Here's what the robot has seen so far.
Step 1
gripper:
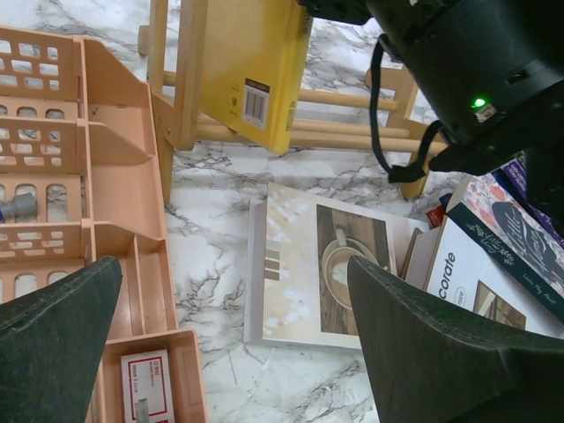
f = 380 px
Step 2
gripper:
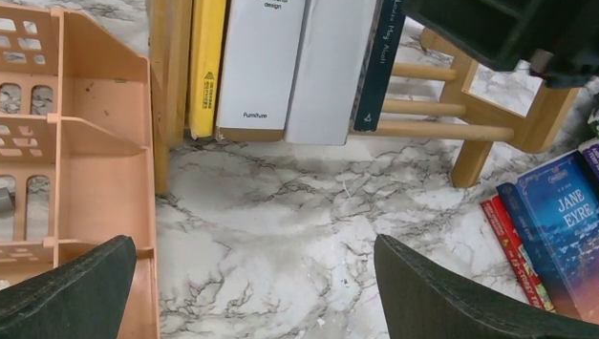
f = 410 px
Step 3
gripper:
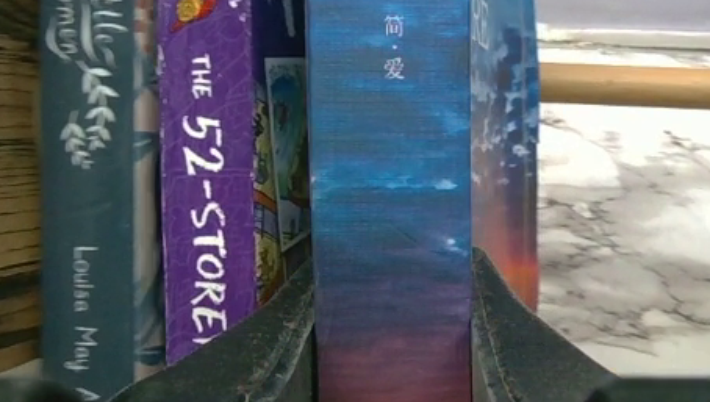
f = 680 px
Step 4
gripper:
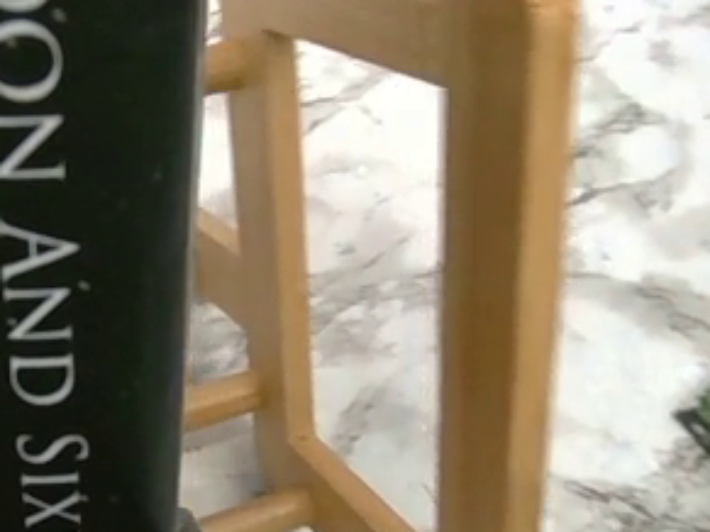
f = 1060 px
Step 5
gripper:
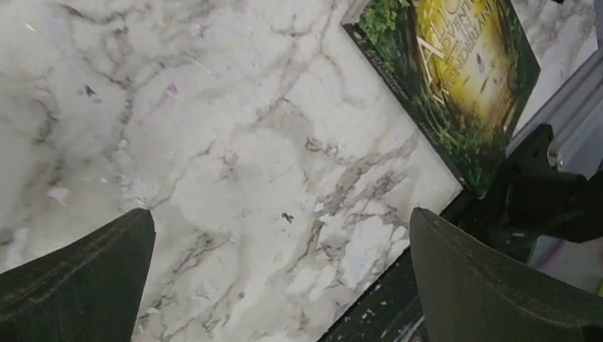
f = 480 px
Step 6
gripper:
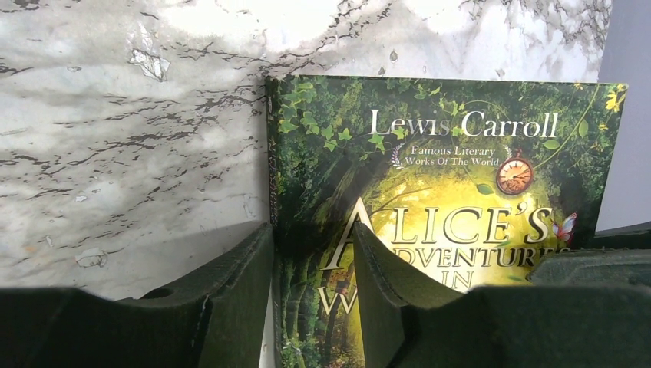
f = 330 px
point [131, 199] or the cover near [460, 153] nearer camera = Point [131, 199].
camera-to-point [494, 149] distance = 14.6 cm.
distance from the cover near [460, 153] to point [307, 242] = 7.8 cm.
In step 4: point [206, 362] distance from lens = 42.4 cm.
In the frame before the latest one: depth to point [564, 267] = 60.0 cm.
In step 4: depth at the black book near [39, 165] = 4.8 cm.
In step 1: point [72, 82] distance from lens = 33.8 cm.
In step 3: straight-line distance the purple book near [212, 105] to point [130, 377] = 5.6 cm.
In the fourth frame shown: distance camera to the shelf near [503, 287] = 24.2 cm.
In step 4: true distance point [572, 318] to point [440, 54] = 27.2 cm.
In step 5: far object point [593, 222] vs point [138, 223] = Point [593, 222].
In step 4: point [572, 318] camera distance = 49.4 cm.
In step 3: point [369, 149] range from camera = 10.1 cm.
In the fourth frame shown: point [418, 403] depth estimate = 45.0 cm.
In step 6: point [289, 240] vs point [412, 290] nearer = Point [412, 290].
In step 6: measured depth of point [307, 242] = 14.9 cm.
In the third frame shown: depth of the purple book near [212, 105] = 13.2 cm.
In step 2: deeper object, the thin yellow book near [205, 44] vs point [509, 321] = The thin yellow book near [205, 44].
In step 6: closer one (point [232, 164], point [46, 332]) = Point [46, 332].
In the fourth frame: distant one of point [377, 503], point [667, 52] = Point [667, 52].
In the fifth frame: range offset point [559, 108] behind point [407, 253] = 15.3 cm.
